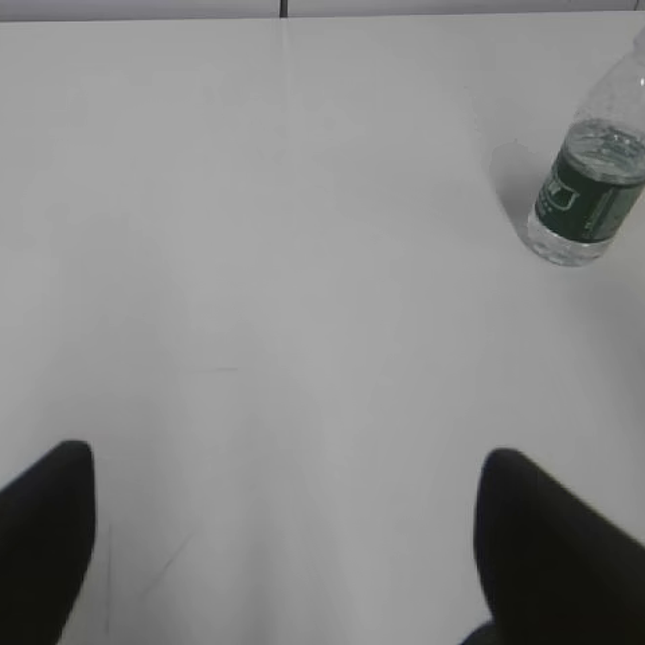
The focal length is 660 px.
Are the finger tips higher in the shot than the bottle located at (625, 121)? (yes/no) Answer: no
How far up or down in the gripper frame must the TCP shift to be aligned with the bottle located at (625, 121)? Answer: up: 1.2 inches
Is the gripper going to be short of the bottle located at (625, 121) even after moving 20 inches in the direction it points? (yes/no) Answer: no
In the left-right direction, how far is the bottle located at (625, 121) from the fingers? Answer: right: 7.8 inches
